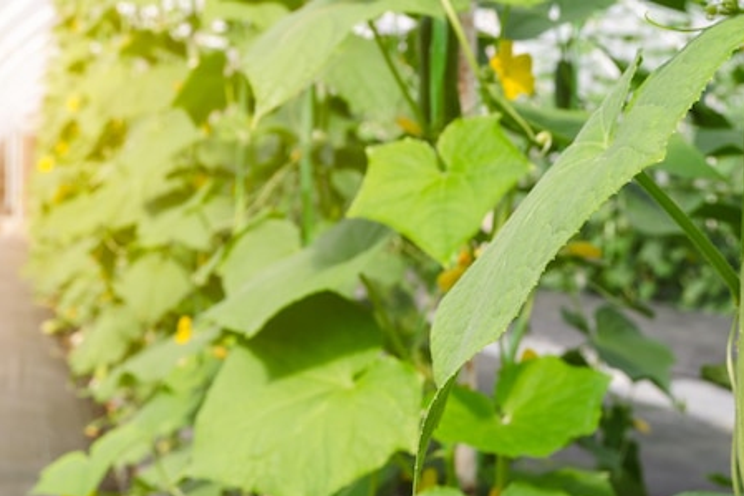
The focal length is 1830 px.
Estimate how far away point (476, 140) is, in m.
1.04
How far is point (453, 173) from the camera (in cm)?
103.8
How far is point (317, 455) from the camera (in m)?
1.15
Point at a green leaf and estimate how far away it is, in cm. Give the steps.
Position in the image: (575, 193)
Edge pixels: (433, 359), (738, 17)
Size in pixels = sqrt((738 - 433)**2 + (359 - 17)**2) = 458 px
True size ~ 16.1 cm
Distance from the camera = focal length * true size / size in pixels = 1830 * 16.1 / 458 = 64.3 cm
